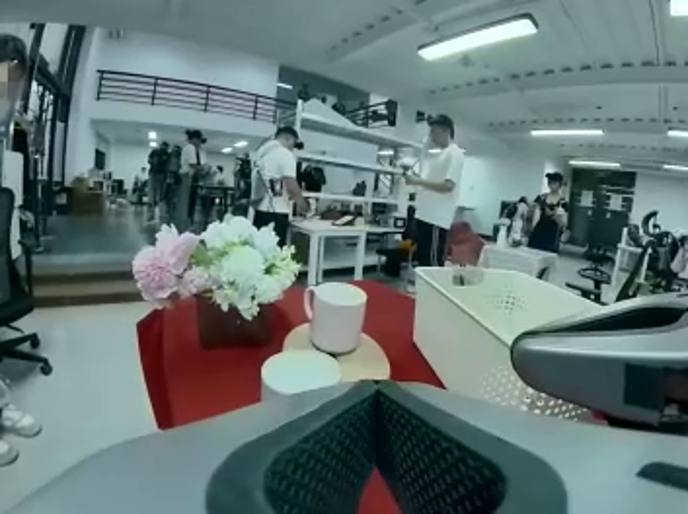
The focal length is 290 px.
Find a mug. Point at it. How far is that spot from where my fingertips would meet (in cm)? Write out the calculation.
Where the fingertips would meet: pixel (392, 375), depth ≈ 11.0 cm
Mug: pixel (336, 314), depth ≈ 42.9 cm
Forward = object depth − fingertip depth = 42.9 − 11.0 = 31.9 cm
Right of the fingertips ≈ -6.2 cm
Down from the fingertips ≈ 5.7 cm
Straight-line distance = √(forward² + right² + down²) = √(31.9² + (-6.2)² + 5.7²) = 33.0 cm
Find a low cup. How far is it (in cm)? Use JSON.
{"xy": [299, 372], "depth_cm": 27.4}
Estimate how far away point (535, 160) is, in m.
4.838
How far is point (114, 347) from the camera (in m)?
1.486
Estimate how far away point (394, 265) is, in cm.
373.7
